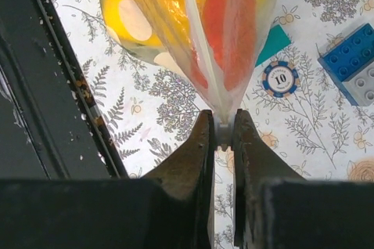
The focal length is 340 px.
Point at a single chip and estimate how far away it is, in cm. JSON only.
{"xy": [281, 77], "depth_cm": 36.8}
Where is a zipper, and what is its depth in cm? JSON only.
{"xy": [191, 3], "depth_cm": 14.4}
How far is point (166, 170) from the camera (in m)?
0.083
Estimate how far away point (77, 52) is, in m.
0.366
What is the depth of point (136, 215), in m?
0.032
